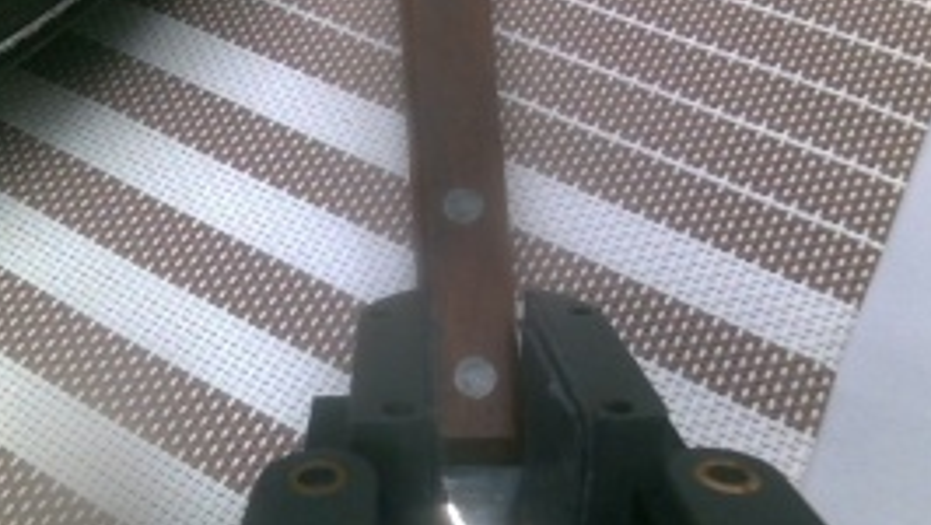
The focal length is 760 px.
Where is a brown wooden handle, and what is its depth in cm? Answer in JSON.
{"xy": [460, 201], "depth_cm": 10.3}
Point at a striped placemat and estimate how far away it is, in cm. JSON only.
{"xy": [12, 323], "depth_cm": 11.8}
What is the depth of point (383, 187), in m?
0.124
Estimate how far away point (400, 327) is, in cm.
8.8
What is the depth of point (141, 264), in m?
0.121
